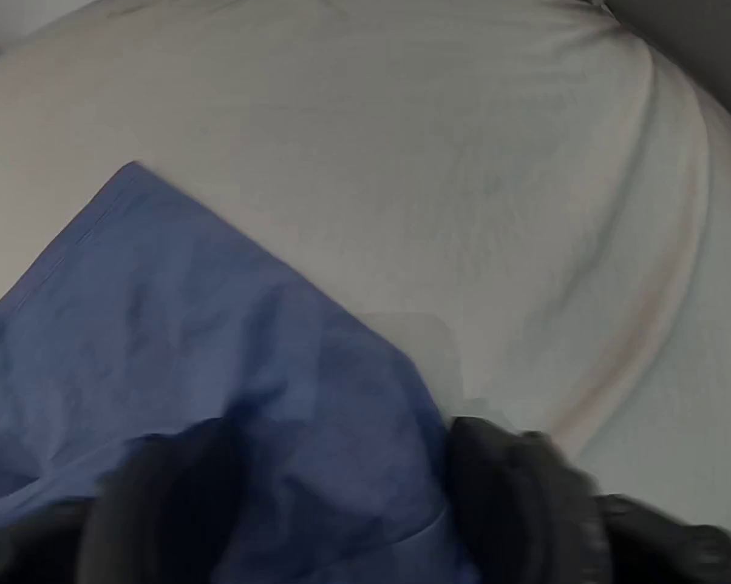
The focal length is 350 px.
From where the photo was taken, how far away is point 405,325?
12.5 centimetres

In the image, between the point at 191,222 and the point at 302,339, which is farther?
the point at 191,222

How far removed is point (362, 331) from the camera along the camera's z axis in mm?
119

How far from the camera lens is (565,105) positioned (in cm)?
21.3

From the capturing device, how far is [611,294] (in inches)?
5.38

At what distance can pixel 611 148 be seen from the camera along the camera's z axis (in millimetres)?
191

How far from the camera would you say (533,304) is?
0.132 meters

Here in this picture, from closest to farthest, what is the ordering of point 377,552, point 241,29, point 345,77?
point 377,552
point 345,77
point 241,29

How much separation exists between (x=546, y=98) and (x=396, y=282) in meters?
0.210

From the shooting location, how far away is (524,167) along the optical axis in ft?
0.562

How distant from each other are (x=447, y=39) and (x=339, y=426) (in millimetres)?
325

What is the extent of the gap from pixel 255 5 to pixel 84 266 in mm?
379

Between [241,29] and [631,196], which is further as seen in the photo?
[241,29]

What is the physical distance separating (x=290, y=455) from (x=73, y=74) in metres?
0.442

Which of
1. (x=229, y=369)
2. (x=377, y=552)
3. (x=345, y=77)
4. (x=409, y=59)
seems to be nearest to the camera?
(x=377, y=552)

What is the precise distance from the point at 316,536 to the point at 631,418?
0.428ft

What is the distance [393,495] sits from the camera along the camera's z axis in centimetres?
9.7

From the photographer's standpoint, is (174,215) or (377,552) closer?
(377,552)

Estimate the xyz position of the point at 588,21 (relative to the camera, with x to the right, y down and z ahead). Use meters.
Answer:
(0.401, -0.463, 0.394)

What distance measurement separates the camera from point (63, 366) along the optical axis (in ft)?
0.339

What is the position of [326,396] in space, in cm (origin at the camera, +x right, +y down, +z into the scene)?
(-1.3, 3.5, 11.0)

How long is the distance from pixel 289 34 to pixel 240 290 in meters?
0.261

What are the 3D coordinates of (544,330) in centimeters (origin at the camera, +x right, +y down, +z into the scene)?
(7.2, 1.6, 12.7)
